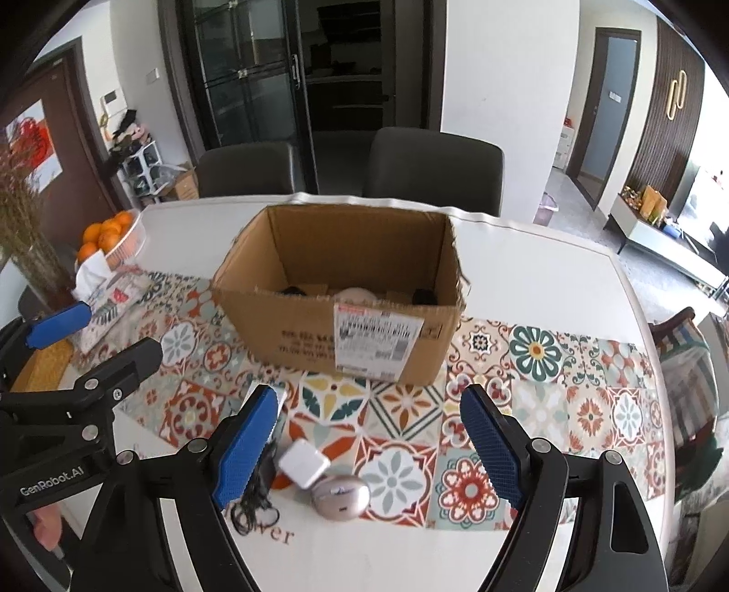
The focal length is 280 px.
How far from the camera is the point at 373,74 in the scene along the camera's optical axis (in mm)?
2278

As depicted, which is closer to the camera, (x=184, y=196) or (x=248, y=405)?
(x=248, y=405)

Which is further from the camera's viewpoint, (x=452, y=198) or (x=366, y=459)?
(x=452, y=198)

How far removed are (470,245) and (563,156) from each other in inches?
137.95

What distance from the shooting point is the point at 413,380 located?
322 mm

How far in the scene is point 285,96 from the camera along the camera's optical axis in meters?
1.194

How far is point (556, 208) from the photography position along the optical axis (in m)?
1.498

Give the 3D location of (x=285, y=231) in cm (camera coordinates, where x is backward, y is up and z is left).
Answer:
(-36.2, 11.2, 11.3)

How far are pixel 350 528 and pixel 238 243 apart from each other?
0.343 metres

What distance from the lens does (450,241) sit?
28.1 cm

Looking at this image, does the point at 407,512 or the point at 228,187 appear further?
the point at 228,187

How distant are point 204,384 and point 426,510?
0.338 meters

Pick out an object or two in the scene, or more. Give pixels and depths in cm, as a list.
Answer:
- open cardboard box [319, 328]: 26.2 cm
- grey oval mouse [341, 497]: 24.0 cm
- white square charger [304, 462]: 26.3 cm

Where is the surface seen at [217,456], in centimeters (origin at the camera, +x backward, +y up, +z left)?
(-6.8, -4.3, 4.5)

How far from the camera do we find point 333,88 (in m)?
2.495

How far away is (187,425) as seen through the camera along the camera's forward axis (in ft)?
1.012

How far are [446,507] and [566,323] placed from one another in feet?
1.139

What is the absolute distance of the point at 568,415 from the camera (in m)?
0.299
